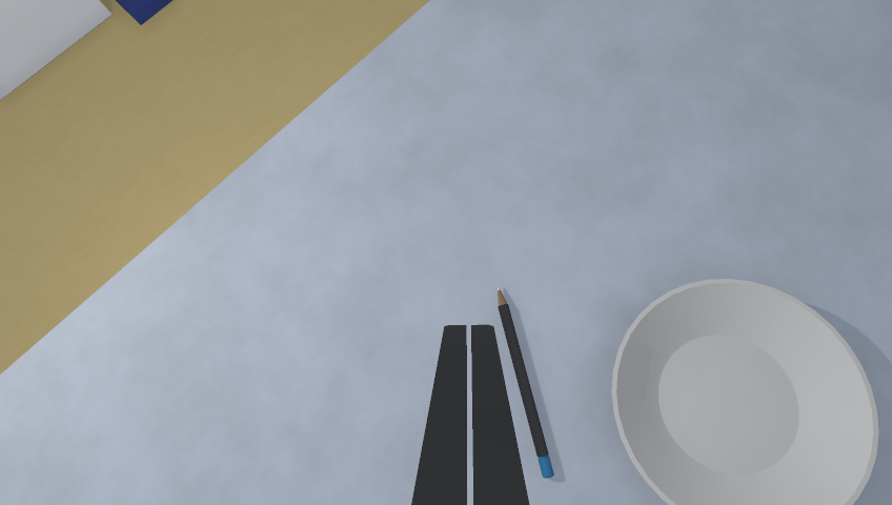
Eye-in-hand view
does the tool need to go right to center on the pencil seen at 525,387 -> yes
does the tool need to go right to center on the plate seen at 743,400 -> yes
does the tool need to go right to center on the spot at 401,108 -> no
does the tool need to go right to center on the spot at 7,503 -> no
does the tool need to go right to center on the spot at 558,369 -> yes
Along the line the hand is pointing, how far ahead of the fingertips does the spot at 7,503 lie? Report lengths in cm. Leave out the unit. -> 14.4
